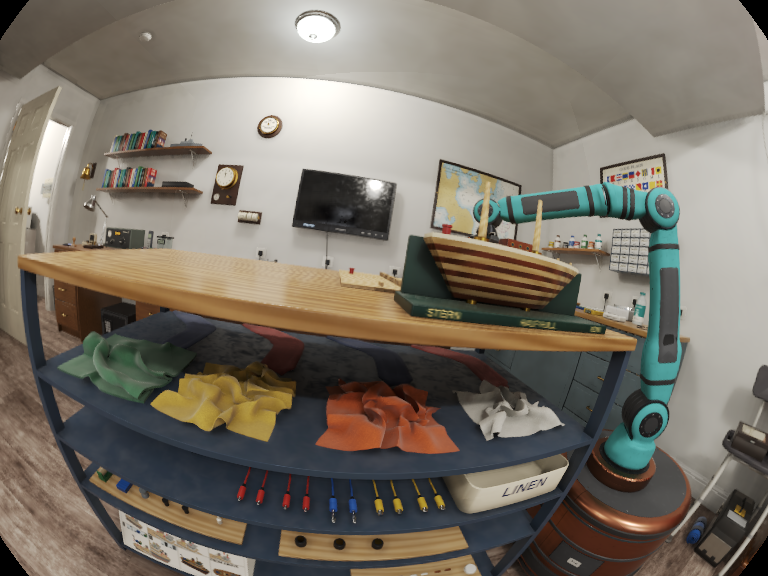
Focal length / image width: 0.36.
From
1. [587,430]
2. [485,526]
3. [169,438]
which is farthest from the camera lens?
[485,526]

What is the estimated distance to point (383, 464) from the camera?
1.124 ft

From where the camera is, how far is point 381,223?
80.60 inches

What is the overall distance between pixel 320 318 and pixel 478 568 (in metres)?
0.98

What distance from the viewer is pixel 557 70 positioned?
118.0cm

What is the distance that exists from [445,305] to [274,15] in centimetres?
205.2

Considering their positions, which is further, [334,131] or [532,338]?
[334,131]

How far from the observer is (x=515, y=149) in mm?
2217

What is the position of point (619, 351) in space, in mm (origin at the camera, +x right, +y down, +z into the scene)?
(468, 126, 397)

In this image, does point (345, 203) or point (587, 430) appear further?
point (345, 203)

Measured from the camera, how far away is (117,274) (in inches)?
9.55

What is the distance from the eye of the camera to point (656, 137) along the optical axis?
1059 millimetres

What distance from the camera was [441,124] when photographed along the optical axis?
2.08 metres

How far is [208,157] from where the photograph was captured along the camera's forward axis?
5.940ft

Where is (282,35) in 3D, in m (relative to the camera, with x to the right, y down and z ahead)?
(-0.711, -1.770, 1.259)

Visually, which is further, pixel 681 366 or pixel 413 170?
pixel 413 170

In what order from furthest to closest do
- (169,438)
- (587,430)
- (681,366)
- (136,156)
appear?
1. (136,156)
2. (681,366)
3. (587,430)
4. (169,438)

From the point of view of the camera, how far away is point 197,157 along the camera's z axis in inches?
70.49

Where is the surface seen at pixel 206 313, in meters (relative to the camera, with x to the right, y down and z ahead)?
(-0.192, 0.028, 0.255)

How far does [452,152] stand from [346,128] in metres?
0.92

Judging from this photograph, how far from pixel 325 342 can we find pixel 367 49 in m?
1.96

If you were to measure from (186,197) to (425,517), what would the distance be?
255.3 cm

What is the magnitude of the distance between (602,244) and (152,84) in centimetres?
442.5
